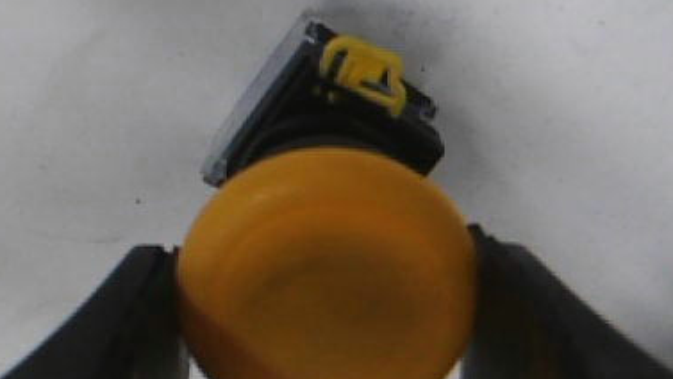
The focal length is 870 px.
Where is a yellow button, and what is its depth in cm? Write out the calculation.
Position in the image: (325, 267)
Edges: (179, 287), (473, 287)
Size in the image = 473 - 179 = 294 px
Actual size ≈ 3.9 cm
Distance from the camera = focal length × actual size / size in the image = 870 × 3.9 / 294 = 11.5 cm
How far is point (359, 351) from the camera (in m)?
0.11
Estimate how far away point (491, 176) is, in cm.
18.6
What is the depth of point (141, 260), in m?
0.12
